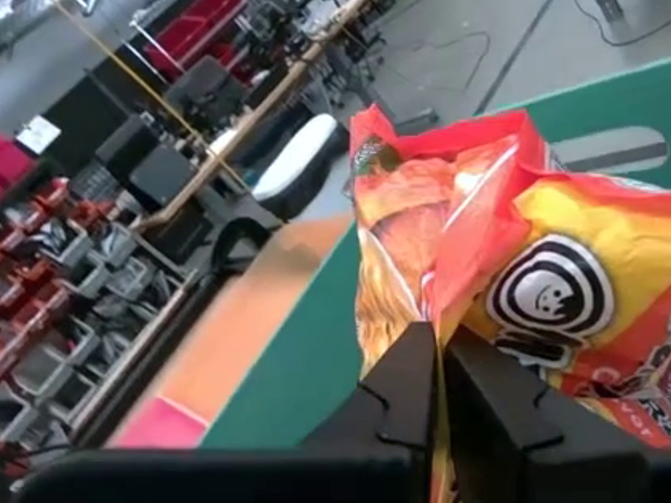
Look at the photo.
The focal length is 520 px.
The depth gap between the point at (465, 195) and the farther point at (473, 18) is 137.0 inches.
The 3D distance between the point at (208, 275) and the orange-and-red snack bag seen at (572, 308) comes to 27.2 inches.
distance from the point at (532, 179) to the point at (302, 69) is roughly 104.0 inches
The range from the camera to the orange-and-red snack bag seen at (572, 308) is 3.8 inches.
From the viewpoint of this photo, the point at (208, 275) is 29.5 inches away.
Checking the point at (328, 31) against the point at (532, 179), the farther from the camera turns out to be the point at (328, 31).
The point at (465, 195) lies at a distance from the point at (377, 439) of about 2.6 inches.
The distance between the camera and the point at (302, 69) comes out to 101.9 inches.
